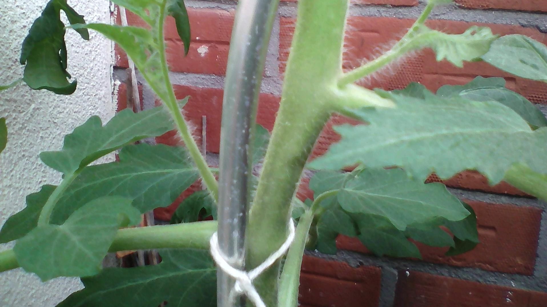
Operator: 20mm: is the serrated leaf located at x=131, y=179 wider than that? (Y/N)
Robot: Y
Operator: How much is the distance from the green stem located at x=55, y=198 to the white twine located at x=251, y=274? Reply in plain English.
Robot: Approximately 100mm.
Operator: How far should the jaws open to grab the green stem located at x=55, y=198? Reply in plain English.
Robot: About 4mm, judging by the image.
Operator: Give an estimate of the overall length of the tomato leaf located at x=75, y=240. Reply in plain English.
Robot: About 48mm, I think.
